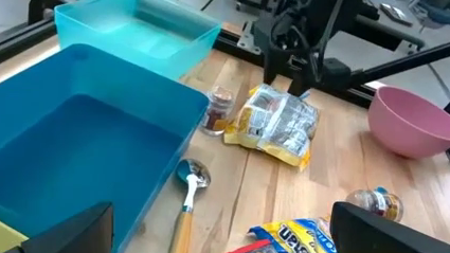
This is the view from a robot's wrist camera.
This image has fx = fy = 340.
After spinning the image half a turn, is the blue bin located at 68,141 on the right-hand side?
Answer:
Yes.
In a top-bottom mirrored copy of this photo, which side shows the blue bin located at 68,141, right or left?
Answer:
Left.
